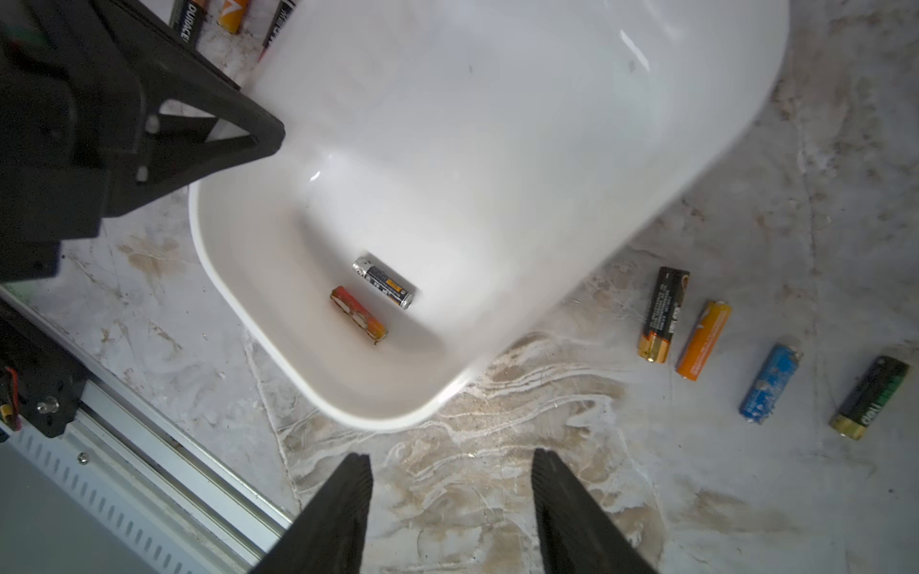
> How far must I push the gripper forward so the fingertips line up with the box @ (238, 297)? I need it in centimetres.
About 7.6 centimetres
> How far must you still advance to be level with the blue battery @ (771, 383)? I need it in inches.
About 2.8 inches
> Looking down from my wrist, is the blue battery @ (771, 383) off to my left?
No
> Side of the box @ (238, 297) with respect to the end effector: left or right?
Left
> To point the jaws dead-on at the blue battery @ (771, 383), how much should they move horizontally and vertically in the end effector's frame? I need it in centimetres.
Right by 16.9 centimetres, down by 3.3 centimetres
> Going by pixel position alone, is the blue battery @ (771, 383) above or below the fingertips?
Above
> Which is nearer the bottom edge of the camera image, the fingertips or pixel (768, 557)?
Pixel (768, 557)
